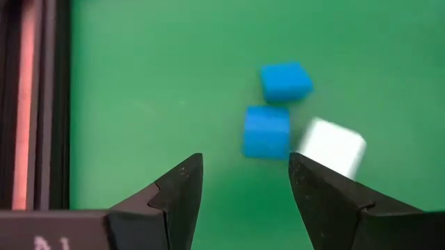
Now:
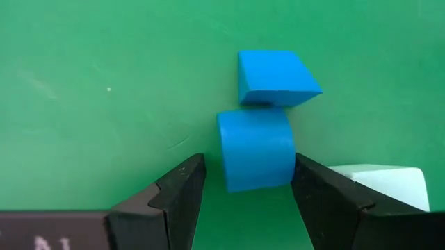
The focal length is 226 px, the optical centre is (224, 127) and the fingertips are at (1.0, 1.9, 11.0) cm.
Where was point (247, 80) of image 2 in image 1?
[266, 85]
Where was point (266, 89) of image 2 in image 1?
[274, 89]
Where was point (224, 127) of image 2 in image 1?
[247, 118]
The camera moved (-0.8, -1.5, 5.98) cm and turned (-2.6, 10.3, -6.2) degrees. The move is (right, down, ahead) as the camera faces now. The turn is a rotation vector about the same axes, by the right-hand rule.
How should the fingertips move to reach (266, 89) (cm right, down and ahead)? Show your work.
Match in image 1: (274, 89)
Lens distortion: small
Without the rotation = (274, 89) rotated by (2.6, -10.3, 6.2) degrees = (237, 83)
Disparity in x = 237 − 266 = -29 px
Pixels from centre = 237 − 224 = 13 px
Depth = (focal length × move right − pixels from centre × move ahead) ÷ disparity = (226 × (-0.8) − 13 × 5.98) ÷ (-29) = (-180.8 − 77.74) ÷ (-29) = -258.54 ÷ (-29) = 8.9 cm
Right of the camera = (x − centre x) × depth ÷ focal length = (266 − 224) × 8.9 ÷ 226 = 1.7 cm
Down from the camera = (y − centre y) × depth ÷ focal length = (89 − 127) × 8.9 ÷ 226 = -1.5 cm
From the fingertips = (right, down, depth) − fingertips = (1.7, -1.5, 8.9) − (1.0, 1.9, 11.0) = (0.7, -3.4, -2.1) cm
Would the fingertips close on that exact spot? no
